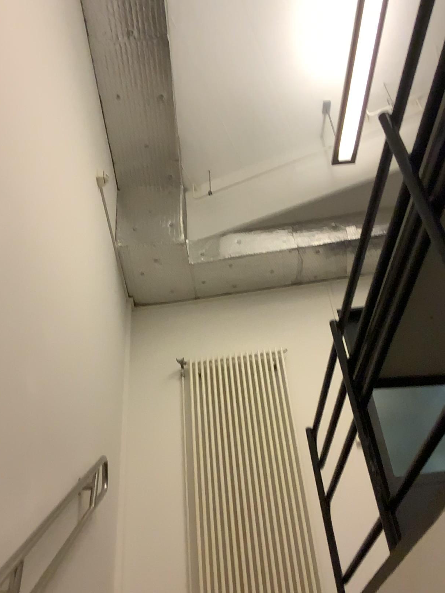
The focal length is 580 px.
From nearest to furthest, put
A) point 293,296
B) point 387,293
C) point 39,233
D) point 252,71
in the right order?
point 387,293
point 39,233
point 252,71
point 293,296

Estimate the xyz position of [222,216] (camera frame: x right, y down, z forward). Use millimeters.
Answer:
(1, -678, 4942)

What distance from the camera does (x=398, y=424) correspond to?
437 cm

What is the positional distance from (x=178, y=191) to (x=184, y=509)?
8.34ft

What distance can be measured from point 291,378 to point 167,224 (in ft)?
5.13

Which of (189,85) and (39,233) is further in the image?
(189,85)

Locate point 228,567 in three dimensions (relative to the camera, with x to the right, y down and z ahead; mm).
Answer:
(36, 1705, 3613)

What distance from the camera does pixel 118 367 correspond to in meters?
4.70

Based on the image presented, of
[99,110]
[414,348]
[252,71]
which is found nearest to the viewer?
[414,348]

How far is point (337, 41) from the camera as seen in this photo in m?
4.48

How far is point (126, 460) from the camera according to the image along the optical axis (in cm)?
426

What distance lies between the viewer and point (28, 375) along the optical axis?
2.13m

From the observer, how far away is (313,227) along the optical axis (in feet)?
15.7

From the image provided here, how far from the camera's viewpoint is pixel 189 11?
4.19 meters

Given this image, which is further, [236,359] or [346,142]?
[236,359]

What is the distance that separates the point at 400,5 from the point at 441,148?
3.39 meters

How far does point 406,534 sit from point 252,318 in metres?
3.17

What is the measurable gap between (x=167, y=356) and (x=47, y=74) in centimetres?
255

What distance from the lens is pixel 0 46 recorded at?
2.08 meters

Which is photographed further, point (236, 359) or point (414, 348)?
point (236, 359)

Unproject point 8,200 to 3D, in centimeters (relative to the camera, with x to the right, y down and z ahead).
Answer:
(-76, -34, 205)

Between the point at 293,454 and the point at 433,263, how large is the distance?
247 centimetres

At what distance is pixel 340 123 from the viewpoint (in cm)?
415
